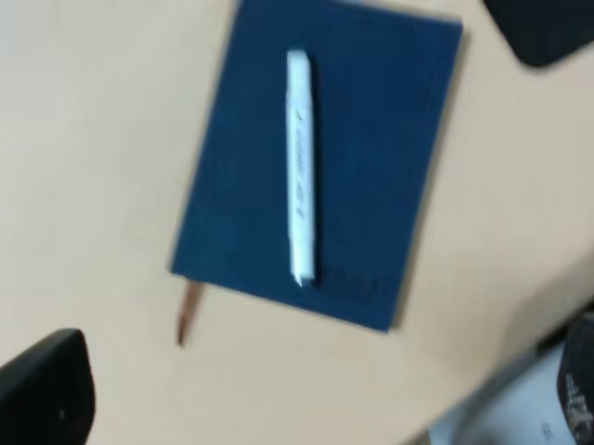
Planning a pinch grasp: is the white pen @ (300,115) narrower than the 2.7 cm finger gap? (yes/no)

yes

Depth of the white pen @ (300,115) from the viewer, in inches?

Looks like 13.8 in.

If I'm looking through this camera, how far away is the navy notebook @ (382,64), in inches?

The depth is 14.3 in.

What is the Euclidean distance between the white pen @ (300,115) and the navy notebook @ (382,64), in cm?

Around 6.5 cm.

